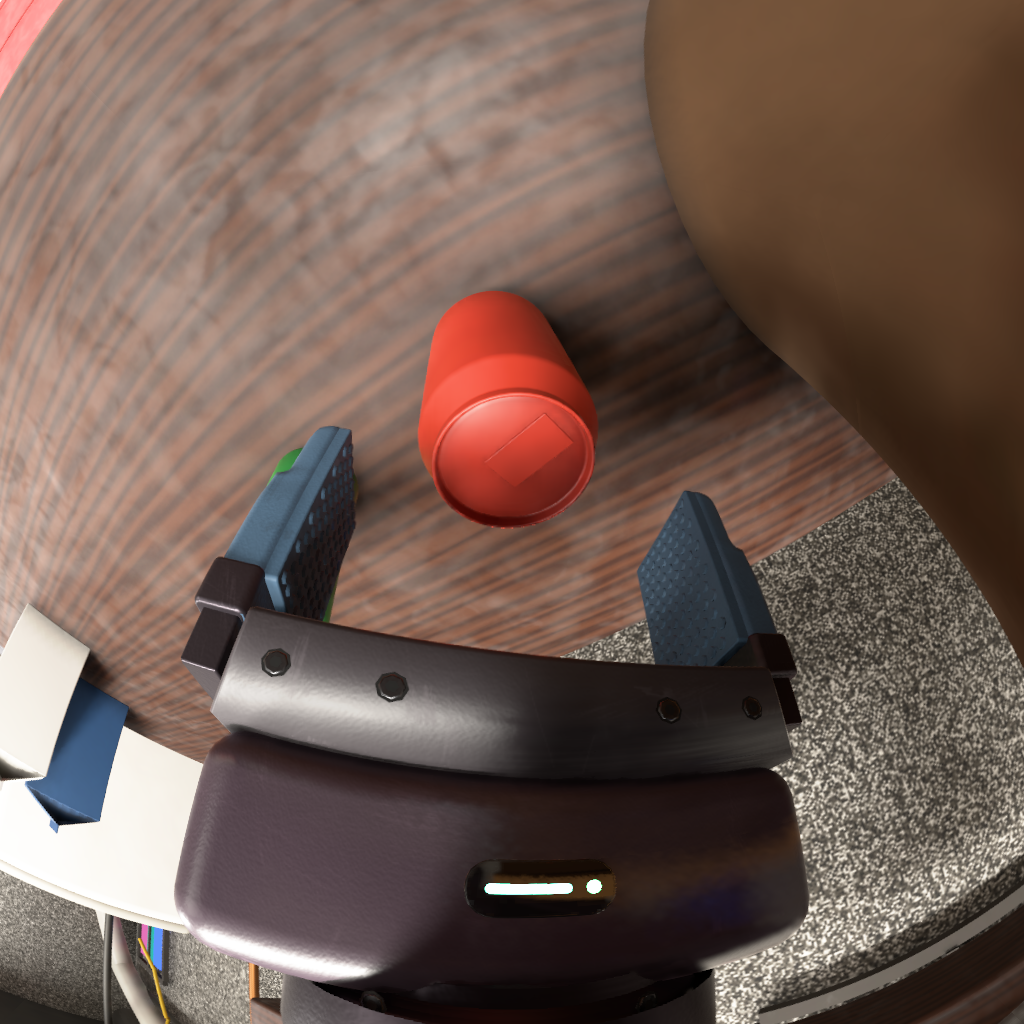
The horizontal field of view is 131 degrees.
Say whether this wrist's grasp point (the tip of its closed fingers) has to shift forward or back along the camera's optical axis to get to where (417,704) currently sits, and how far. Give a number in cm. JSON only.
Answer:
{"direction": "back", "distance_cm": 7.4}

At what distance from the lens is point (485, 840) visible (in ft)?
0.147

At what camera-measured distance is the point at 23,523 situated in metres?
0.245

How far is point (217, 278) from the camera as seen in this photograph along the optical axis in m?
0.173

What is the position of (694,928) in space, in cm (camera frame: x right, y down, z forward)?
(2.4, 5.5, 3.7)

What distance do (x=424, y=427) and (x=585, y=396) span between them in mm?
51

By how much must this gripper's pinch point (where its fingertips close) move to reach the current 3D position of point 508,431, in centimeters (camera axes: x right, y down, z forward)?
(-0.1, -2.2, -0.4)

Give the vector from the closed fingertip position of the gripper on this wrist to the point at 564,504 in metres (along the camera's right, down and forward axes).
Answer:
(0.017, -0.001, 0.015)

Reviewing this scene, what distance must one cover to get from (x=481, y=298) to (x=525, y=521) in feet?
0.338

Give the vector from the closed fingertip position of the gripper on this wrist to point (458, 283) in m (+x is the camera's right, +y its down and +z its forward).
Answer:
(-0.026, -0.110, 0.066)

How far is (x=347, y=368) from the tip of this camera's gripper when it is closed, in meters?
0.146

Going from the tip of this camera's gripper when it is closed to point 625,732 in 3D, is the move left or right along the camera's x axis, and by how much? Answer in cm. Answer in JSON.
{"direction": "right", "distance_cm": 1.7}

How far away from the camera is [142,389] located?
202 mm

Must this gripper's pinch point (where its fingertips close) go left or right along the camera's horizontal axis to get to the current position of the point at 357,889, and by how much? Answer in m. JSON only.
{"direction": "left", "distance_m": 0.018}

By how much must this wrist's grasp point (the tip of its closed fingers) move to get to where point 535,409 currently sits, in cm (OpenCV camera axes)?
(0.7, -2.8, -0.7)

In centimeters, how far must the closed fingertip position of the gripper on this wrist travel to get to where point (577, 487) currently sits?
2.5

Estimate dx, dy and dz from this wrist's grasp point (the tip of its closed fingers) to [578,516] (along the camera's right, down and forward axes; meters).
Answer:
(0.046, 0.004, 0.175)

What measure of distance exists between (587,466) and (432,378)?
2.30 inches

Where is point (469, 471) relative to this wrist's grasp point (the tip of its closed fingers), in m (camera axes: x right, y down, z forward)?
(-0.013, -0.011, 0.004)

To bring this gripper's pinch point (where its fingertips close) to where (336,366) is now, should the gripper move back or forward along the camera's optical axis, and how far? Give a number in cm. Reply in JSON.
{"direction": "forward", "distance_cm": 8.6}
